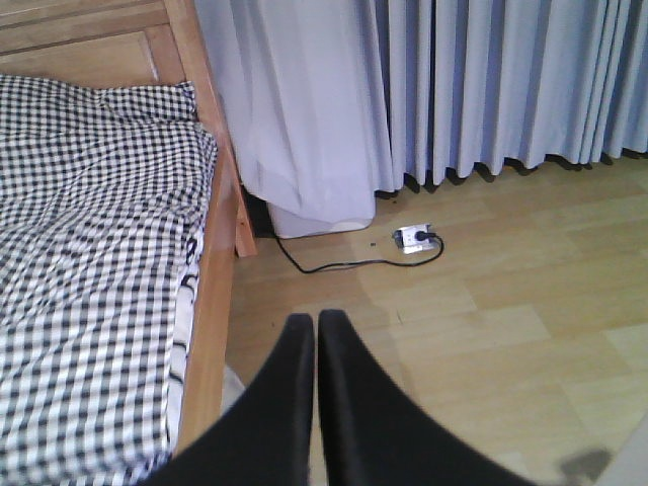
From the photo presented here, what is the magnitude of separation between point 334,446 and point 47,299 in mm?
716

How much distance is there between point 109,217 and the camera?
87.7 centimetres

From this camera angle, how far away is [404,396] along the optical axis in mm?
81

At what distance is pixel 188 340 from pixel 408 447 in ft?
2.377

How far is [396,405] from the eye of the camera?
7.9 centimetres

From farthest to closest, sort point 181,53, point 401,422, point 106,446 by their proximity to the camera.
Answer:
point 181,53 > point 106,446 > point 401,422

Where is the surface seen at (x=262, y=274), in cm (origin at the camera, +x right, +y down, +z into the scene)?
(-15.7, 16.8, 155.9)

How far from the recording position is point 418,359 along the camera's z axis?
1227 millimetres

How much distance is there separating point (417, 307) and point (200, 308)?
68.0 centimetres

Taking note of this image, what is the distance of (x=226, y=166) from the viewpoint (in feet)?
4.524

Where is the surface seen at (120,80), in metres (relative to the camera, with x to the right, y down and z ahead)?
(-0.495, -0.362, 1.301)

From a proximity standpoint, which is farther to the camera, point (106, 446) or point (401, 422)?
point (106, 446)

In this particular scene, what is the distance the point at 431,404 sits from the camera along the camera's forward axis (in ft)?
3.693

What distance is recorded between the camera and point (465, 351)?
4.033ft

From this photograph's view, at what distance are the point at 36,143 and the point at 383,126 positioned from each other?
3.255 ft

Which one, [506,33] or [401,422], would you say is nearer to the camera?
[401,422]

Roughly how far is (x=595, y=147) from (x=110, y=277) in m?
1.646

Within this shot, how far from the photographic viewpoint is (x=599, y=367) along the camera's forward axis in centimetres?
114.8

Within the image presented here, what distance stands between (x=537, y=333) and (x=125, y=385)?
39.93 inches

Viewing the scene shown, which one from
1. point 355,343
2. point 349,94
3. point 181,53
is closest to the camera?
point 355,343

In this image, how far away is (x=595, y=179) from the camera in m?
1.733

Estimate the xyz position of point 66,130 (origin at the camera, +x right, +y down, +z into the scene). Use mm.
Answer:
(-565, -208, 1158)

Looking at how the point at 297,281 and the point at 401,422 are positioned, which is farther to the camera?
the point at 297,281
